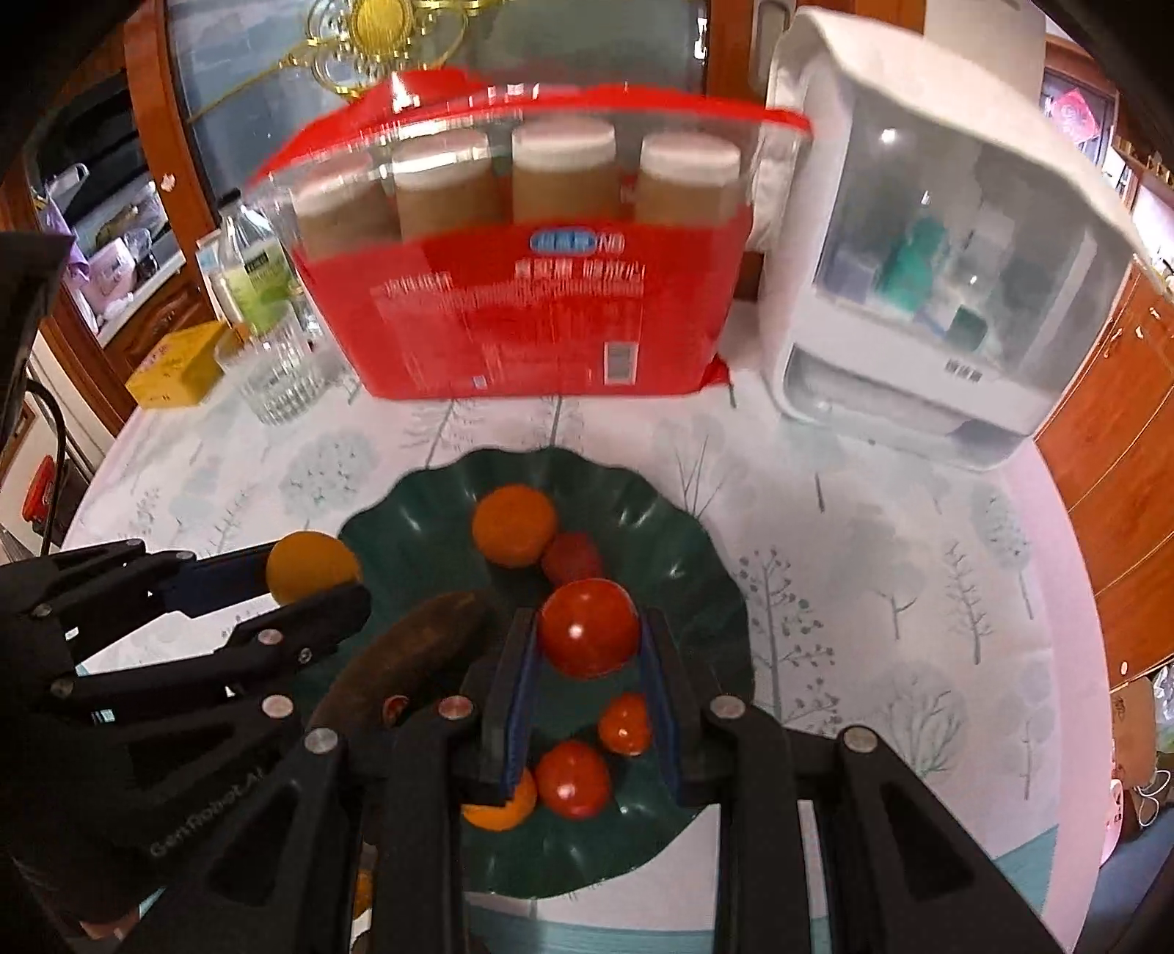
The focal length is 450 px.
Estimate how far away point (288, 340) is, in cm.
29.6
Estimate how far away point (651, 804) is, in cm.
16.7
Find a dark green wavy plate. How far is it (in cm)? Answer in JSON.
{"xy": [413, 544], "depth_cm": 24.9}
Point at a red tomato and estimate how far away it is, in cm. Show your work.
Location: (588, 624)
Edge pixels: (575, 582), (600, 675)
Span in pixels = sqrt((600 - 575)^2 + (675 - 582)^2) = 96 px
Actual span ≈ 2.5 cm
Distance from the camera = focal length * actual span / span in pixels = 450 * 2.5 / 96 = 11.7 cm
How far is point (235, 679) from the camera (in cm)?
7.2
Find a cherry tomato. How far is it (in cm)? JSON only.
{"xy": [625, 730], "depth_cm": 18.0}
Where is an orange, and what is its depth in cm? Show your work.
Location: (515, 521)
Edge pixels: (489, 561), (534, 489)
Span in pixels = sqrt((534 - 489)^2 + (561 - 489)^2) = 85 px
Actual span ≈ 4.4 cm
Distance from the camera = focal length * actual span / span in pixels = 450 * 4.4 / 85 = 23.3 cm
